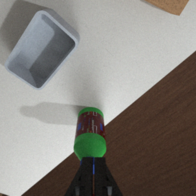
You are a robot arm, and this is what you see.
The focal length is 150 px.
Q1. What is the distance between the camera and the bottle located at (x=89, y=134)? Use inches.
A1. 11 in

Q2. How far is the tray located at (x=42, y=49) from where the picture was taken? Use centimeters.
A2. 26 cm

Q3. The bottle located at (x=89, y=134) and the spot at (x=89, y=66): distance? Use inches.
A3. 5 in

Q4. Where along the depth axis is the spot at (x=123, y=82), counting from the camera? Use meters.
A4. 0.30 m

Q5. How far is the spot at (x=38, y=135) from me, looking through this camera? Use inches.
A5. 15 in

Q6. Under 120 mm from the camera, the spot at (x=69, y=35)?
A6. No

